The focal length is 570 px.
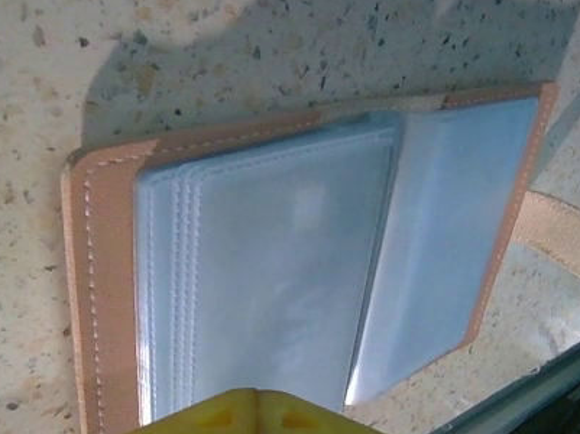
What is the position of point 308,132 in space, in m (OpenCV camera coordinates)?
(0.004, -0.018, 0.121)

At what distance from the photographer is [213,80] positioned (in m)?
0.107

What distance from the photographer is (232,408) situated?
0.081m

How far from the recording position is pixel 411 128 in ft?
0.457

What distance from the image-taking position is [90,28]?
0.285 ft

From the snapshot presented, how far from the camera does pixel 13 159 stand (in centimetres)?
8.7

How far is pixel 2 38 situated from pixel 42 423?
0.078 metres

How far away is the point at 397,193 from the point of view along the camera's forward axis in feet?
0.476

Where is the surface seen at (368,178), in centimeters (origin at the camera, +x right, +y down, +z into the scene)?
(1.8, -0.9, 13.0)

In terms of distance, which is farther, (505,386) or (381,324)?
(505,386)

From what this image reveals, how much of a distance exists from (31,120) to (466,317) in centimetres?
17.0

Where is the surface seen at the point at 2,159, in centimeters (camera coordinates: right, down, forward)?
(-4.6, -0.9, 8.6)

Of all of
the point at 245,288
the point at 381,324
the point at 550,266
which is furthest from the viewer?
the point at 550,266

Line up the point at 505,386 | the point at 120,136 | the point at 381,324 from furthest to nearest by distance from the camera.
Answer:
the point at 505,386, the point at 381,324, the point at 120,136

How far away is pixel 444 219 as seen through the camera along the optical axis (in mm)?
167

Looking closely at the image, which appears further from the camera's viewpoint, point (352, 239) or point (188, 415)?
point (352, 239)

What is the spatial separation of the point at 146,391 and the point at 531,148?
142 mm

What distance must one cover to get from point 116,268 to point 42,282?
0.045 ft

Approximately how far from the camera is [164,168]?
3.87 inches

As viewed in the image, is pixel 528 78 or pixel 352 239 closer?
pixel 352 239

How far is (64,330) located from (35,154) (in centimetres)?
3.8

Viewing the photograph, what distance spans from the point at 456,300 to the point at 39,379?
139 millimetres

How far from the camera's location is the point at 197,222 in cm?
10.5
